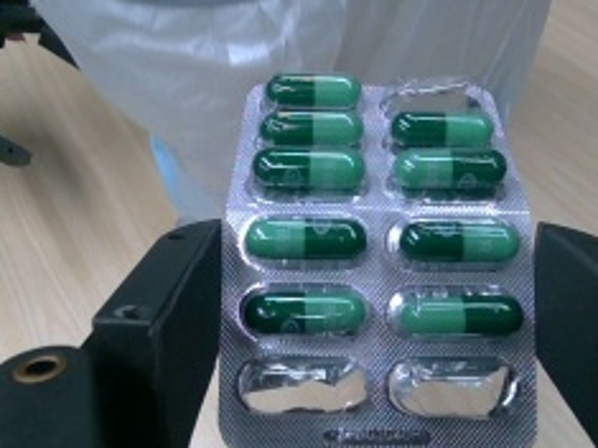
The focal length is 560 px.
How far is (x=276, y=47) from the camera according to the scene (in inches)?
6.43

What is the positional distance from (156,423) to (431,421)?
40mm

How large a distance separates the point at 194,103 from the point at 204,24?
0.096 feet

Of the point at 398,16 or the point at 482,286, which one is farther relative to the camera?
the point at 398,16

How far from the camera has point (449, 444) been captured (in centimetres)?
8.2

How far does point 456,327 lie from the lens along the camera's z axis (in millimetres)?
81

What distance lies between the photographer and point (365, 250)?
0.281 feet

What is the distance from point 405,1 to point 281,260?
121 mm

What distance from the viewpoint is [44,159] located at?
469 millimetres

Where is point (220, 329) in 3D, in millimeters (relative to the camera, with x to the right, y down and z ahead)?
(-12, 17, 89)

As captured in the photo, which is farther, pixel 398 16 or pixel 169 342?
pixel 398 16

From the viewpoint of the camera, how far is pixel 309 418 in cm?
8.3

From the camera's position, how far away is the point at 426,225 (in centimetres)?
8.4

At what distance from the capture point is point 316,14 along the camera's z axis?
0.524 feet

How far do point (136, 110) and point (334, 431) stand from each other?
0.498 feet

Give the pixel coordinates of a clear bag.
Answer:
(293, 29)

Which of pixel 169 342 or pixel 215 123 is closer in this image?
pixel 169 342

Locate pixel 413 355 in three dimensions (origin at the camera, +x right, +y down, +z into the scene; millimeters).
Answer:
(17, 20, 83)
